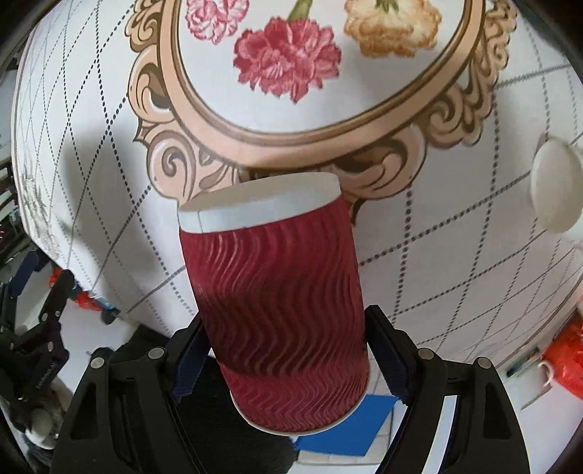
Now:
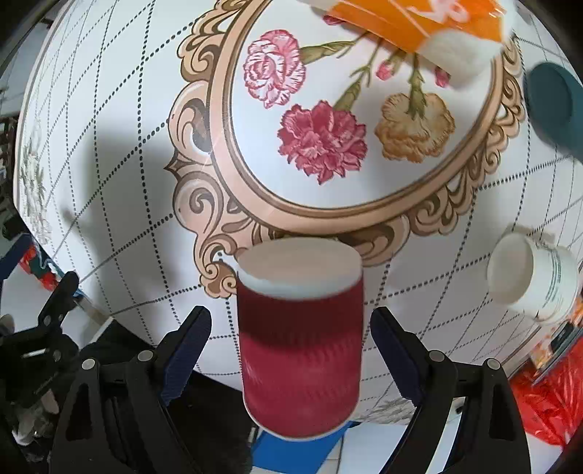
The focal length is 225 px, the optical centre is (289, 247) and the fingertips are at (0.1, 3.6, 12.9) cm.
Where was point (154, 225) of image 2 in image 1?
[137, 204]
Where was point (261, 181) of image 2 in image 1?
[228, 119]
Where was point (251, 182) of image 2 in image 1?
[218, 123]
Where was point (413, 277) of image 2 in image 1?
[445, 208]
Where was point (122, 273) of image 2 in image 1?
[123, 265]
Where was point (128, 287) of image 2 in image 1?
[132, 278]
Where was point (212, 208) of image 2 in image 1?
[185, 165]
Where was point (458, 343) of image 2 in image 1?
[508, 293]
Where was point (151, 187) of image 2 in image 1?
[126, 164]
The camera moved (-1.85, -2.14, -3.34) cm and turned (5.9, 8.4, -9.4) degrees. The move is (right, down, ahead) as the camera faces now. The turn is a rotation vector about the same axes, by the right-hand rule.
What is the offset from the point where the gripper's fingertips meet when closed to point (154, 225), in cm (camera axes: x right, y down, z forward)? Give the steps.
Same point in image 1: (137, 204)
Lens distortion: too large to triangulate
Depth ≈ 16.1 cm
Right of the camera ≈ -11.1 cm
Down from the camera ≈ -1.8 cm
From the fingertips = (right, down, depth) - fingertips = (-11.1, -1.8, 16.1) - (0.1, 3.6, 12.9) = (-11.2, -5.4, 3.2) cm
Between the fingers? no
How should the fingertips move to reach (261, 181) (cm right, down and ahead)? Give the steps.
Same point in image 1: (228, 119)
Lens distortion: too large to triangulate
Depth ≈ 14.1 cm
Right of the camera = (x - centre x) · depth / focal length = (261 - 289) · 14.1 / 225 = -1.8 cm
Down from the camera = (y - centre y) · depth / focal length = (181 - 247) · 14.1 / 225 = -4.1 cm
From the fingertips = (right, down, depth) - fingertips = (-1.8, -4.1, 14.1) - (0.1, 3.6, 12.9) = (-1.9, -7.7, 1.2) cm
Between the fingers? no
